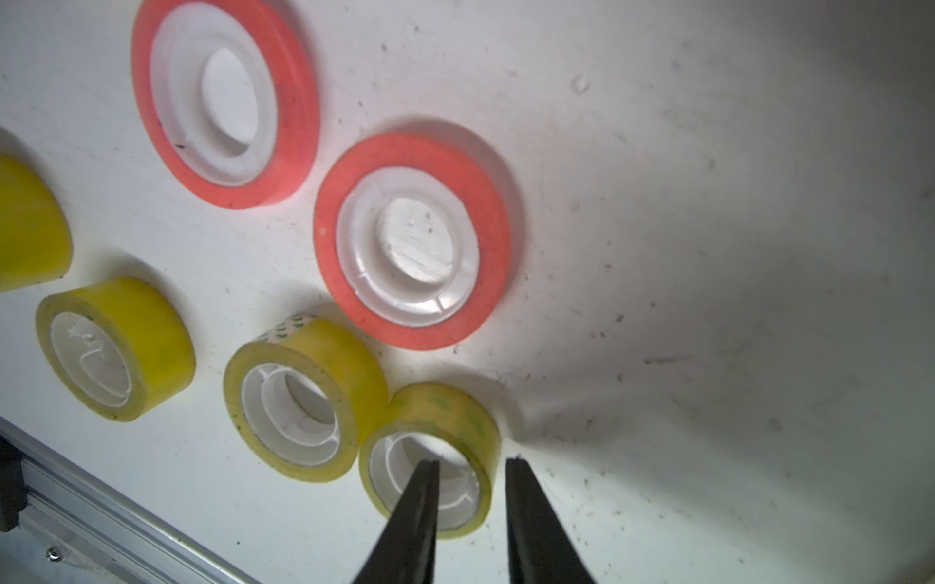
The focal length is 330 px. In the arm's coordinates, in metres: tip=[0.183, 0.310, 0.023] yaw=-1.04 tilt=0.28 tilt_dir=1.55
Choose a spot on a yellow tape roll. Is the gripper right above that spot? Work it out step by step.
Yellow tape roll: at (440, 409)
Going straight down, the gripper lands at: (469, 475)
Gap right in the image ≈ -0.010 m
Gap up in the image ≈ 0.017 m
Image right, in the arm's axes = (cos(yaw), sin(yaw)) = (cos(-1.04), sin(-1.04)) = (0.506, -0.862)
Image up, in the arm's axes = (-sin(yaw), cos(yaw)) = (0.862, 0.506)
Move = gap right · image right + gap up · image up = -0.010 · (0.506, -0.862) + 0.017 · (0.862, 0.506) = (0.010, 0.017) m
Target = tip + move = (0.183, 0.310) + (0.010, 0.017) = (0.193, 0.327) m
Length of the move = √(0.010² + 0.017²) = 0.01972 m
Lined up (within 0.02 m)? 0.01972 < 0.02, so yes
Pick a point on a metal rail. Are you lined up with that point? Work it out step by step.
Metal rail: at (100, 510)
Going straight down, the gripper lands at: (469, 475)
Gap right in the image ≈ -0.219 m
Gap up in the image ≈ -0.095 m
Image right, in the arm's axes = (cos(yaw), sin(yaw)) = (cos(-1.04), sin(-1.04)) = (0.506, -0.862)
Image up, in the arm's axes = (-sin(yaw), cos(yaw)) = (0.862, 0.506)
Move = gap right · image right + gap up · image up = -0.219 · (0.506, -0.862) + (-0.095) · (0.862, 0.506) = (-0.193, 0.141) m
Target = tip + move = (0.183, 0.310) + (-0.193, 0.141) = (-0.010, 0.451) m
Length of the move = √((-0.193)² + 0.141²) = 0.239 m
Lined up (within 0.02 m)? 0.239 ≥ 0.02, so no
